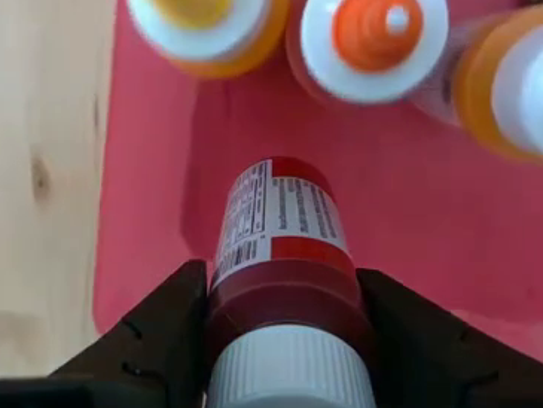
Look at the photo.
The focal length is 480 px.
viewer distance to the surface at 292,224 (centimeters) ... 10
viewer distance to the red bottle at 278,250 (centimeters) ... 9
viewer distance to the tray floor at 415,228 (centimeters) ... 21
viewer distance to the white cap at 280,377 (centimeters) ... 7
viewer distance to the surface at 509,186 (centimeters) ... 20
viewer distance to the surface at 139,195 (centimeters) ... 22
